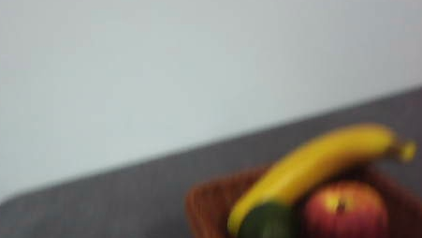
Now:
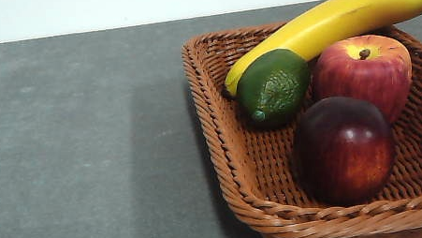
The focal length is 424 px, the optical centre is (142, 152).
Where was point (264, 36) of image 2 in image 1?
[253, 180]
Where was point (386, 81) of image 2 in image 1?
[365, 231]
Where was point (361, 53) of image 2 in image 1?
[338, 208]
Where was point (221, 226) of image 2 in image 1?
out of view
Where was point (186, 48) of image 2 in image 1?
[187, 199]
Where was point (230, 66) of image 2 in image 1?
[229, 208]
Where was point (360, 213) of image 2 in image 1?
out of view
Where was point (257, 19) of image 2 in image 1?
[247, 147]
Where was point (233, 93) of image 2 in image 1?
[235, 236]
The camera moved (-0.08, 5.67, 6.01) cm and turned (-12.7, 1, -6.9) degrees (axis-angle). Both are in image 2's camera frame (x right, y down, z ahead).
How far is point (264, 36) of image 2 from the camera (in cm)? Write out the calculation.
In image 1: (253, 180)
Lens distortion: small
Without the rotation = (253, 180) rotated by (12.7, -1, 6.9) degrees = (247, 99)
Disparity in y = 99 − 36 = 63 px
Pixels from centre = 99 − 152 = -53 px
Depth = (focal length × move down − pixels from centre × move ahead) ÷ disparity = (424 × 5.67 − (-53) × 6.01) ÷ 63 = (2404.08 − (-318.53)) ÷ 63 = 2722.61 ÷ 63 = 43.2 cm
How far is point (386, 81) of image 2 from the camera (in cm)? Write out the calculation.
In image 1: (365, 231)
Lens distortion: small
Without the rotation = (365, 231) rotated by (12.7, -1, 6.9) degrees = (346, 161)
Disparity in y = 161 − 81 = 80 px
Pixels from centre = 161 − 152 = 9 px
Depth = (focal length × move down − pixels from centre × move ahead) ÷ disparity = (424 × 5.67 − 9 × 6.01) ÷ 80 = (2404.08 − 54.09) ÷ 80 = 2349.99 ÷ 80 = 29.4 cm
